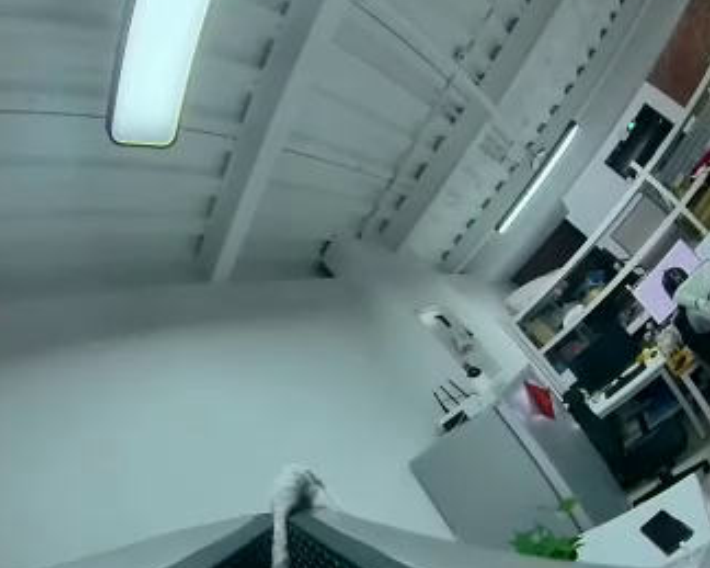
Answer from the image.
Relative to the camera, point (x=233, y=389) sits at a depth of 46.1 in.
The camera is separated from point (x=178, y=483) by 30.7 in.
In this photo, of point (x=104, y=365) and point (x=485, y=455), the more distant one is point (x=485, y=455).
